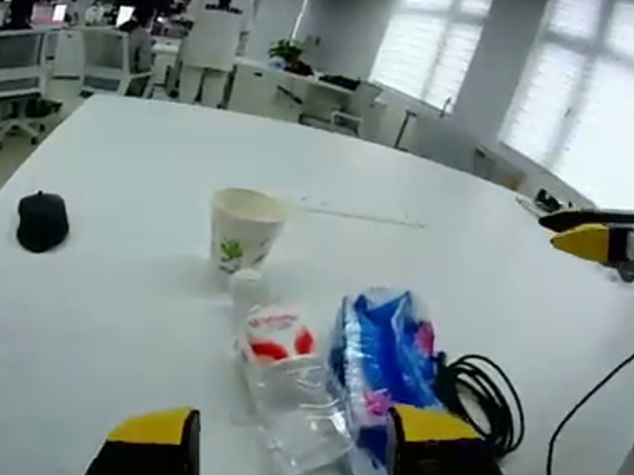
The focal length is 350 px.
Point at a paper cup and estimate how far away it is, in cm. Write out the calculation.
Location: (256, 231)
Edge pixels: (211, 231), (280, 231)
Span in pixels = 280 − 211 = 69 px
True span ≈ 6.5 cm
Distance = focal length × true span ÷ span in pixels = 350 × 6.5 ÷ 69 = 33.0 cm
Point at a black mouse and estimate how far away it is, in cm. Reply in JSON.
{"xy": [44, 223], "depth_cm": 30.1}
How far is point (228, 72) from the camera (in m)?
2.644
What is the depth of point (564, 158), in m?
2.065
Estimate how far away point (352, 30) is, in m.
4.919
